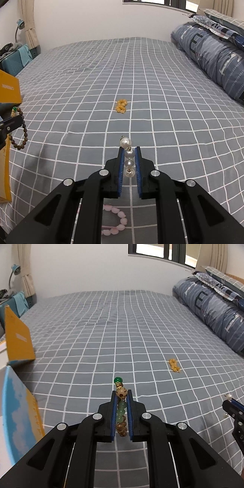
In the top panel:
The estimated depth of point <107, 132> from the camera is 24 centimeters.
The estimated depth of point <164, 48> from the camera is 72 centimeters.
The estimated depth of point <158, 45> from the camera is 76 centimeters.
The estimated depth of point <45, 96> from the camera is 37 centimeters.
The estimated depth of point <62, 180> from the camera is 17 centimeters.
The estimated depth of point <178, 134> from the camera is 23 centimeters.
